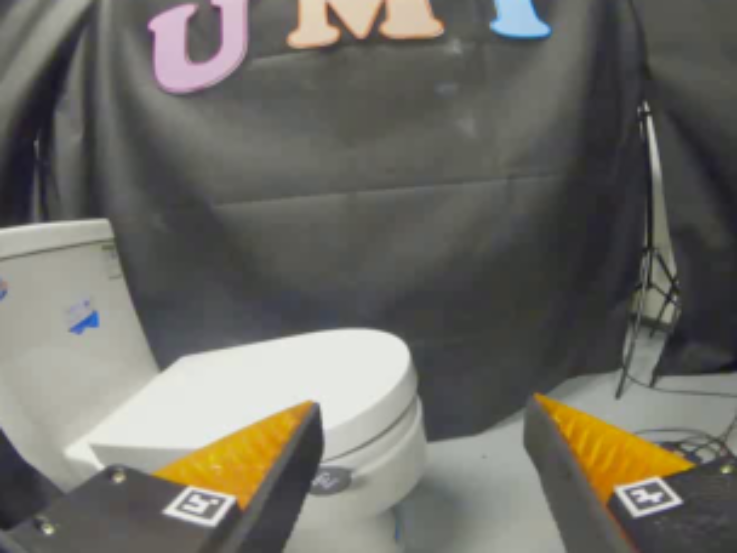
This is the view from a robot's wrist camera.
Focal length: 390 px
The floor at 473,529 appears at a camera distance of 60 cm.
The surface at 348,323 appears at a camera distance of 85 cm.
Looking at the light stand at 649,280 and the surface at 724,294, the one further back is the light stand at 649,280.
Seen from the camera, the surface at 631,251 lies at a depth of 84 cm.
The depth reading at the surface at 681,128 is 65 cm.
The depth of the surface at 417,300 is 83 cm.
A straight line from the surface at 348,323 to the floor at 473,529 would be 58 cm long.
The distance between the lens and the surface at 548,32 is 64 cm.
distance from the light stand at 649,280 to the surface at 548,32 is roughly 84 cm
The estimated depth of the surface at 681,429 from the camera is 71 cm.
